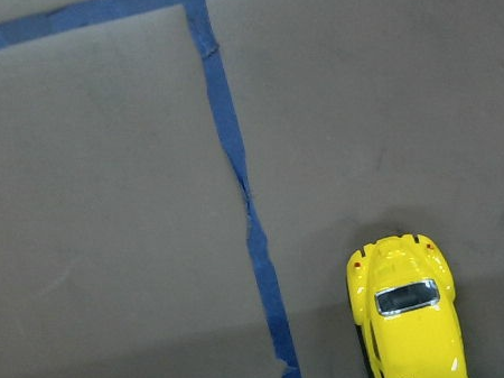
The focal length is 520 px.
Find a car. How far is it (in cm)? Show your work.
Position in the image: (400, 280)
Opposite edges: (363, 353), (461, 333)
Span in pixels = √((461 − 363)² + (353 − 333)²) = 100 px
Physical span ≈ 4.5 cm
Distance from the camera = focal length × physical span ÷ span in pixels = 520 × 4.5 ÷ 100 = 23.4 cm
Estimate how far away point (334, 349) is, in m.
0.26
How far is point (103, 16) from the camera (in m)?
0.22
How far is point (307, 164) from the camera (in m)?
0.24
